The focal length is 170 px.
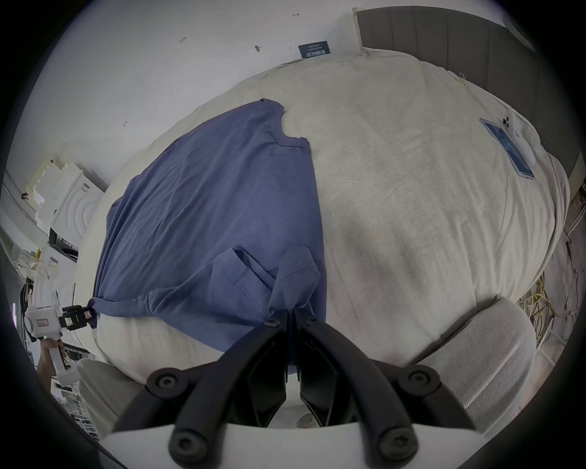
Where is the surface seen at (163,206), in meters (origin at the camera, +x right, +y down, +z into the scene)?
(-0.237, -0.052, 0.258)

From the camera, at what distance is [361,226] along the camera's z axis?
154 mm

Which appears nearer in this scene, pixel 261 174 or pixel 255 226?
pixel 255 226

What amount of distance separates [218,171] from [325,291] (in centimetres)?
22.8

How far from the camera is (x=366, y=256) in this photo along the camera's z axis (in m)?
0.142

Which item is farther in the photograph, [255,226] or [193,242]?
[193,242]

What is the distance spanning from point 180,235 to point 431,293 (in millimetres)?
298

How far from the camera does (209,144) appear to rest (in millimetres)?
287

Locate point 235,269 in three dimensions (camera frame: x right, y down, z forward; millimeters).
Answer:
(-58, 34, 165)

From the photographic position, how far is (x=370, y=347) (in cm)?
11.3

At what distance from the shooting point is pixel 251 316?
14.9 cm

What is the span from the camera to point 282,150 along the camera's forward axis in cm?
22.2

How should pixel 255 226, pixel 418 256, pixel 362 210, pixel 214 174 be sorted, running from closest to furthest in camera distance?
pixel 418 256 → pixel 362 210 → pixel 255 226 → pixel 214 174

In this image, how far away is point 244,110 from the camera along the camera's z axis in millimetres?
298

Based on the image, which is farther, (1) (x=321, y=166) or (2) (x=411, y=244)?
(1) (x=321, y=166)

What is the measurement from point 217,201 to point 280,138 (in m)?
0.132

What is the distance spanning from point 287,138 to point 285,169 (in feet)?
0.221

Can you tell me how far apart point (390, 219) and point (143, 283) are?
341 millimetres

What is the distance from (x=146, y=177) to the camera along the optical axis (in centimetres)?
34.5

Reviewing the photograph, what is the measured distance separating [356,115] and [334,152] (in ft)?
0.334

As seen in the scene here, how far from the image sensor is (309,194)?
0.181m

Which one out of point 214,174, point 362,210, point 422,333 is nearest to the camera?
point 422,333

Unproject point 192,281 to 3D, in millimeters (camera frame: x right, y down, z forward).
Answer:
(-114, 53, 171)
